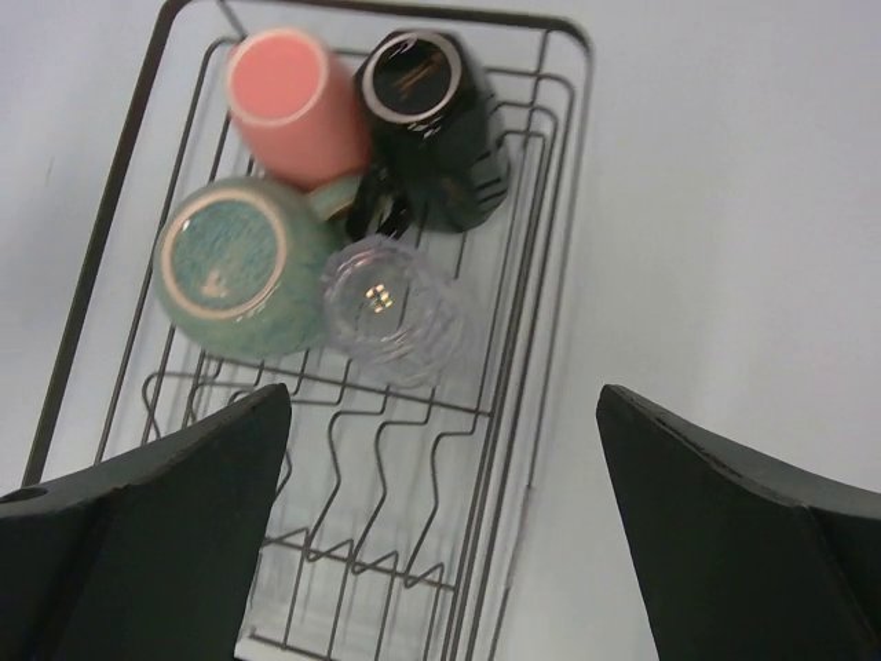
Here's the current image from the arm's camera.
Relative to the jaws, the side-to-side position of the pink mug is 0.076 meters left.
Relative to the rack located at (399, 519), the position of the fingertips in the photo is higher.
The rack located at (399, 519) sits 0.237 meters from the gripper's fingertips.
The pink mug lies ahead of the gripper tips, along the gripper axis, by 0.178 meters.
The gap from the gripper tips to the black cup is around 0.161 meters.
